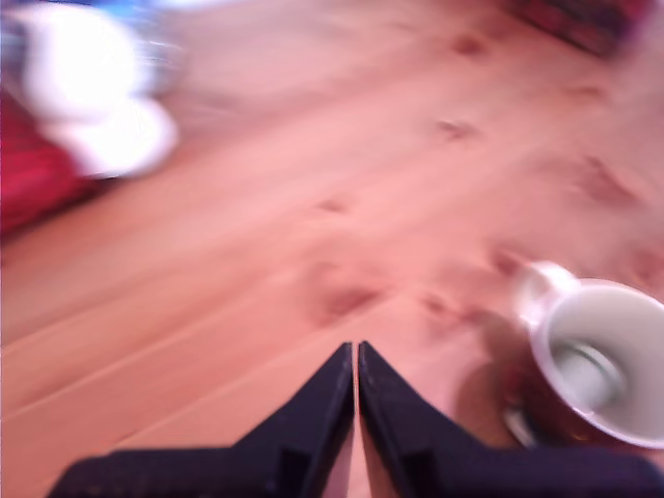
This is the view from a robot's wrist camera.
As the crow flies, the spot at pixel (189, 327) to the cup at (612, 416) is 10.4 inches.
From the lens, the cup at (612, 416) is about 10.8 inches away.
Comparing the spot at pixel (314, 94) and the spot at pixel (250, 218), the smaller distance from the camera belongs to the spot at pixel (250, 218).
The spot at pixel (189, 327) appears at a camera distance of 12.2 inches.
